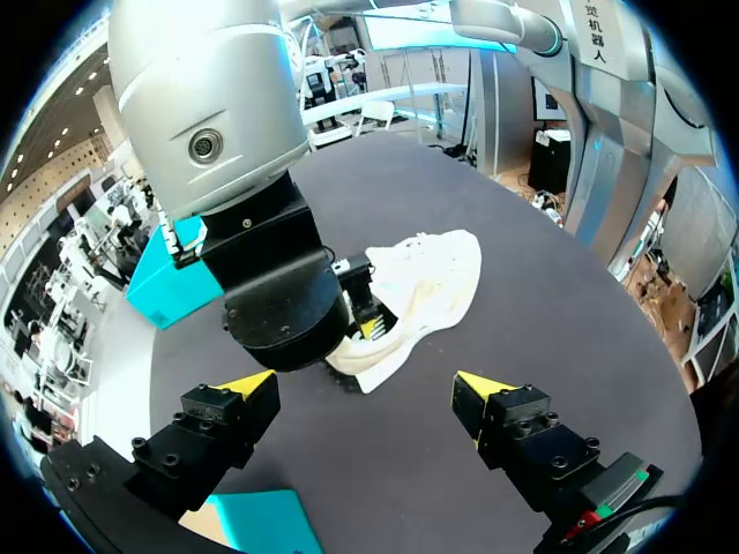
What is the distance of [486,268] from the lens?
37.7cm

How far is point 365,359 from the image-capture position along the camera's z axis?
24.9 cm

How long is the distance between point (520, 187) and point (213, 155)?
7.647 feet

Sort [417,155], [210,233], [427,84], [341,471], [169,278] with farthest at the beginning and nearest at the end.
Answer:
[427,84]
[417,155]
[169,278]
[341,471]
[210,233]

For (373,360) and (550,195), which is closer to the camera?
(373,360)

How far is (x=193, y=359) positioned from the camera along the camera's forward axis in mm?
379

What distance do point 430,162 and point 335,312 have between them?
0.688 m

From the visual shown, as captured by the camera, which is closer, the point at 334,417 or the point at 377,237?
the point at 334,417

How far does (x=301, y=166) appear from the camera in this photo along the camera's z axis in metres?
0.846

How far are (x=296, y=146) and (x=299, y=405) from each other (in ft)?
1.023

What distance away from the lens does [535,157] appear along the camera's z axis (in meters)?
1.489

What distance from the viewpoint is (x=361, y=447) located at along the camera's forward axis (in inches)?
9.80

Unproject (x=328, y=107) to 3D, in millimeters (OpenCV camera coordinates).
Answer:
(-351, -1598, 1796)

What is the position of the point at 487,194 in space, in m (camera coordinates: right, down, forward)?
(0.288, -0.211, 0.506)

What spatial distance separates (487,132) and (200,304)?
83.70 inches

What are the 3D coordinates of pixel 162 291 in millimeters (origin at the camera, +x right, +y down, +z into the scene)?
(-440, 18, 389)

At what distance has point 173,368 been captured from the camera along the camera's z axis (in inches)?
14.62

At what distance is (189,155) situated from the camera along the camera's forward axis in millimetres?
69

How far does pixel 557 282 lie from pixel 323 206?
55.5 centimetres

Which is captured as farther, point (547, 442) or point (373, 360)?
point (373, 360)

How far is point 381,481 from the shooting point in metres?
0.216

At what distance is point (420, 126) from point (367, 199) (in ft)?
11.653

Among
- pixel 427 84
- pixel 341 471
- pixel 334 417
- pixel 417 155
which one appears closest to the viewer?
pixel 341 471
